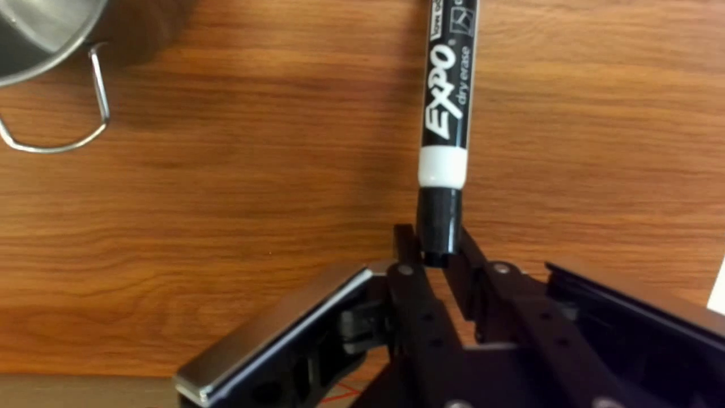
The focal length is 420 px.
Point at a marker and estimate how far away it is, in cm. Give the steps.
Pixel: (436, 227)
Edge pixels: (422, 131), (468, 134)
Size in the image = sqrt((468 - 422)**2 + (134 - 131)**2) = 46 px
Actual size ~ 1.7 cm
Distance = focal length * actual size / size in the image = 420 * 1.7 / 46 = 15.5 cm
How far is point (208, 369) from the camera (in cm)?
8.6
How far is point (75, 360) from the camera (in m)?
0.220
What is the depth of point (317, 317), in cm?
10.6
